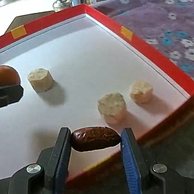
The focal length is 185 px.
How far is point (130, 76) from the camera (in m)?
0.230
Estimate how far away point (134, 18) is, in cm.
33.0
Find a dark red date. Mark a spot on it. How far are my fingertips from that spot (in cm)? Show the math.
Where the fingertips would meet: pixel (94, 138), depth: about 12.9 cm
Dark red date: pixel (94, 138), depth: about 11.5 cm
Forward = object depth - fingertip depth = 11.5 - 12.9 = -1.4 cm
Right of the fingertips: about 0.0 cm
Down from the fingertips: about -0.3 cm
Straight-line distance = sqrt(forward^2 + right^2 + down^2) = sqrt((-1.4)^2 + 0.0^2 + (-0.3)^2) = 1.4 cm
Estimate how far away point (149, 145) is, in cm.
16.8
